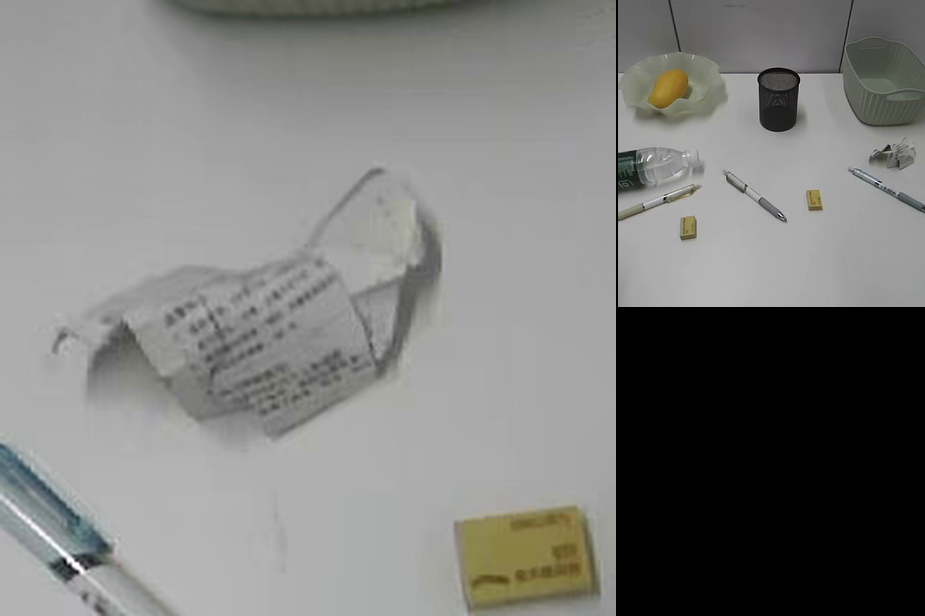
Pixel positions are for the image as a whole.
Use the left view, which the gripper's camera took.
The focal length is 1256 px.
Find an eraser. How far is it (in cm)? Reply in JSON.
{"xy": [527, 558], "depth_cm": 30.8}
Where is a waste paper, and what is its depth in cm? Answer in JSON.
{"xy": [252, 327], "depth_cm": 29.6}
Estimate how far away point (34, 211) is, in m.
0.34
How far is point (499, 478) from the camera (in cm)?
32.3
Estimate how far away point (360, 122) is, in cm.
34.2
